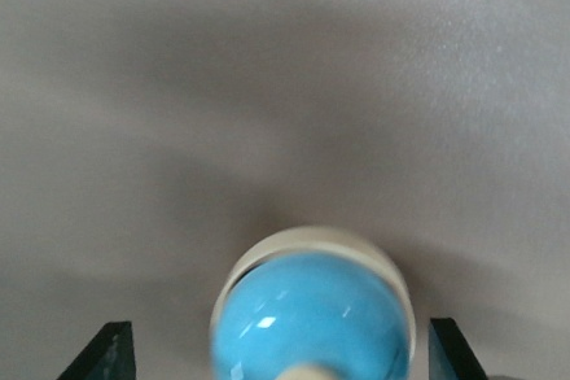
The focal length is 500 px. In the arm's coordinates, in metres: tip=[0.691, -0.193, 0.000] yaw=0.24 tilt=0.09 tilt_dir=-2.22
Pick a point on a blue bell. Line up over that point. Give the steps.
Blue bell: pixel (314, 353)
Spot straight below the gripper: (281, 328)
Offset right in the picture ≈ 0.013 m
Offset up in the picture ≈ 0.014 m (measured in the arm's xy plane; from this camera angle, the point appears below the landing spot)
Picture right, in the arm's axes = (cos(yaw), sin(yaw)) = (cos(0.24), sin(0.24)) = (0.971, 0.238)
Picture up, in the arm's axes = (-sin(yaw), cos(yaw)) = (-0.238, 0.971)
Move = offset right · picture right + offset up · picture up = 0.013 · (0.971, 0.238) + 0.014 · (-0.238, 0.971) = (0.009, 0.017) m
Goal = tip + move = (0.691, -0.193) + (0.009, 0.017) = (0.700, -0.176) m
Distance to move = √(0.009² + 0.017²) = 0.019 m
Lined up before moving (within 0.02 m)? 0.019 < 0.02, so yes
